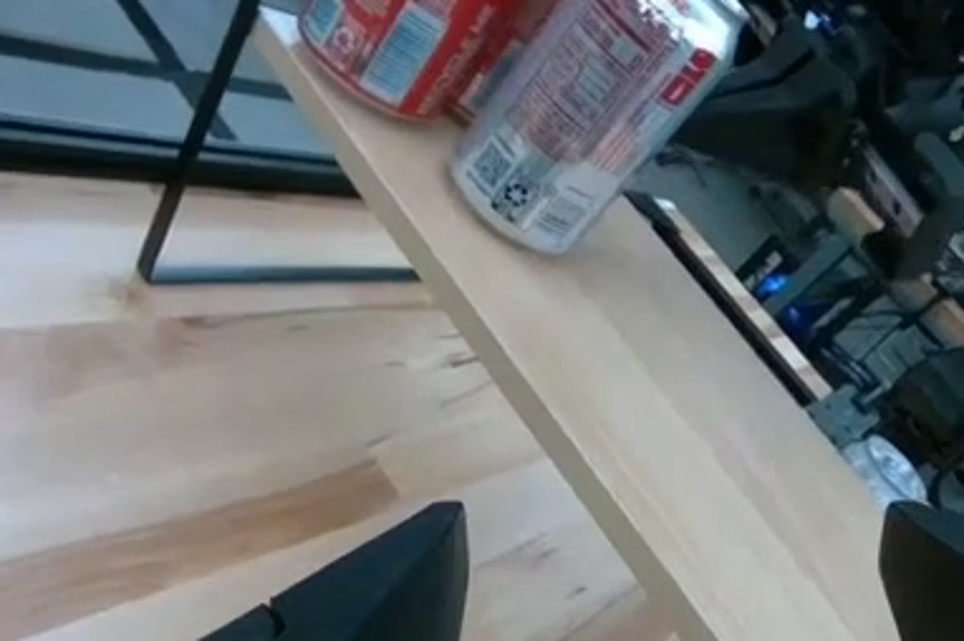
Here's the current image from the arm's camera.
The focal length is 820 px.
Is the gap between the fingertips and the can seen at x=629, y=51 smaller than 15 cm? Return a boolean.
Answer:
False
